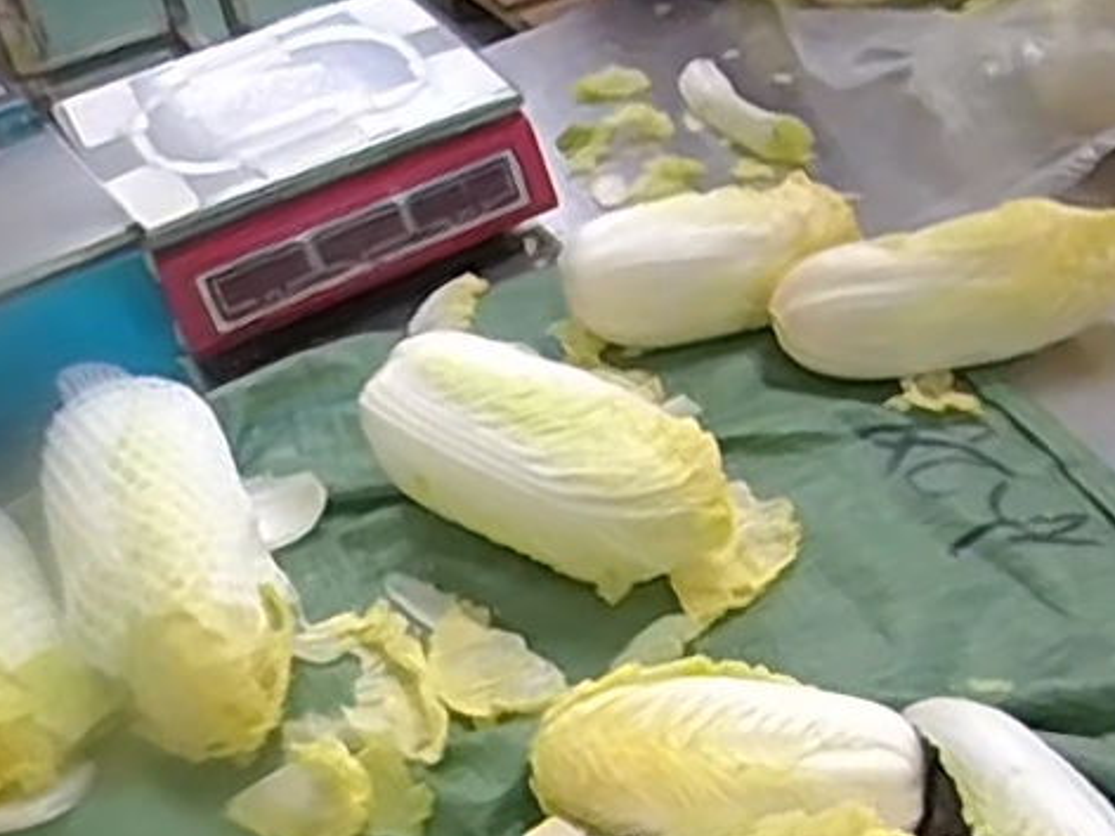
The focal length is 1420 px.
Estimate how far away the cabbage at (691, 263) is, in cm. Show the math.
Edge pixels: (564, 294), (860, 233)
True size ≈ 20.4 cm
Size in the image = √((860 - 564)² + (294 - 233)²) = 302 px
Depth = focal length × true size / size in the image = 1420 × 20.4 / 302 = 95.9 cm
